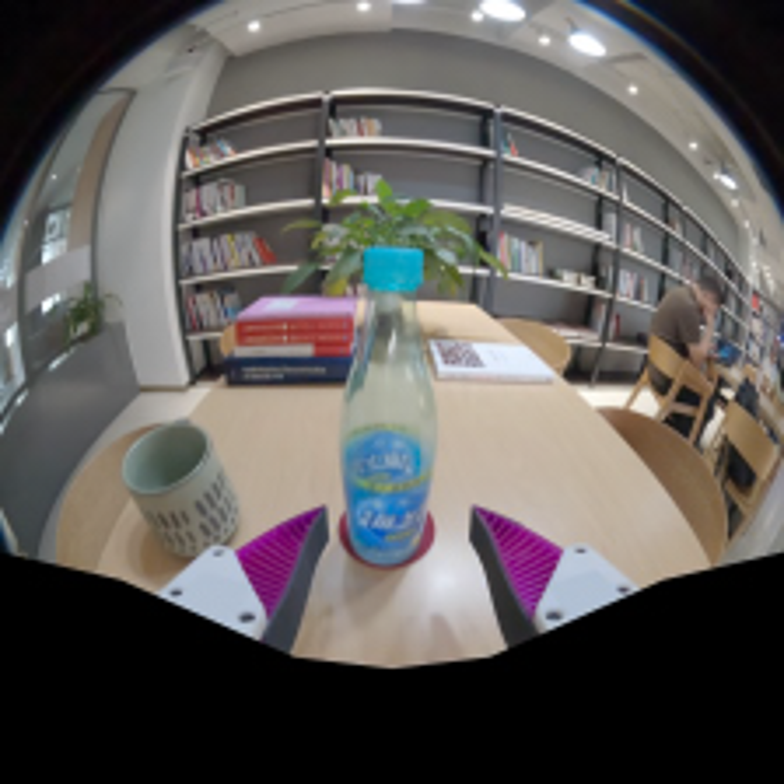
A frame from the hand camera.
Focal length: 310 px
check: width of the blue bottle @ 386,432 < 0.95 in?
No.
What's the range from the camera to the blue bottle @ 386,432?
163 mm.
